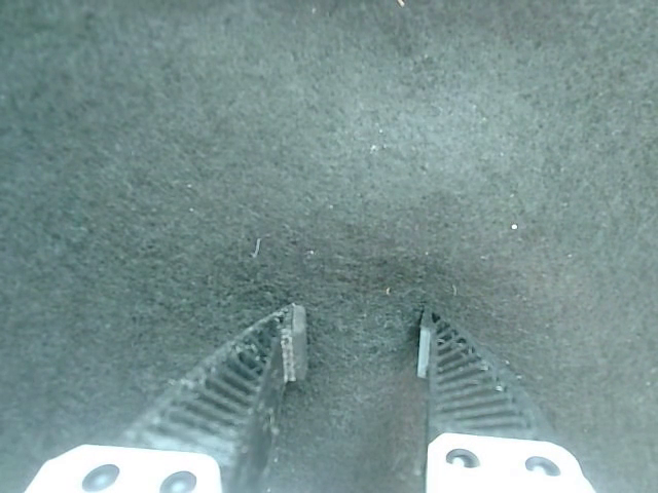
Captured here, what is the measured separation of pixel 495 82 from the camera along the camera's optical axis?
0.15m

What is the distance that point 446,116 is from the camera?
5.87 inches

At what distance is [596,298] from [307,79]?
0.12 m

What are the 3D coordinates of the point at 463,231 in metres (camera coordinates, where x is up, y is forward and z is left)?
(0.005, 0.149, -0.040)

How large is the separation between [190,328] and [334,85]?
9.0 cm

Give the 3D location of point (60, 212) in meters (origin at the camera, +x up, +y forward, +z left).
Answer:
(0.011, 0.144, 0.086)

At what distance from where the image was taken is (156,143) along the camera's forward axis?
0.484 feet

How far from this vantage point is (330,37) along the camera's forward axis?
14.7 cm

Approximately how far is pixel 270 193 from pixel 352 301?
0.143ft

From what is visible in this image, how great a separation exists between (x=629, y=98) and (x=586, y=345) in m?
0.08

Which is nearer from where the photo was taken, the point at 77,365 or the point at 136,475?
the point at 136,475

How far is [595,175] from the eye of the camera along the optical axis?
5.91 inches

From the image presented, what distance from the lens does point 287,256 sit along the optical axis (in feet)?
0.49

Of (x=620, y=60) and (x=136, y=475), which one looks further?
(x=620, y=60)

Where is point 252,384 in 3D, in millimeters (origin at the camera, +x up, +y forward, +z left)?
(-31, 104, 19)

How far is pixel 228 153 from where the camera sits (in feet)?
0.49

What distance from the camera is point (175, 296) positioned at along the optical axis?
0.15 m

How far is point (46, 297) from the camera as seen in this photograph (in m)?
0.14

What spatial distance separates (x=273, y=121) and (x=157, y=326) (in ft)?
0.25

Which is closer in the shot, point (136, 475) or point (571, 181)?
point (136, 475)

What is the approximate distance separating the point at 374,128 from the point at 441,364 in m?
0.08
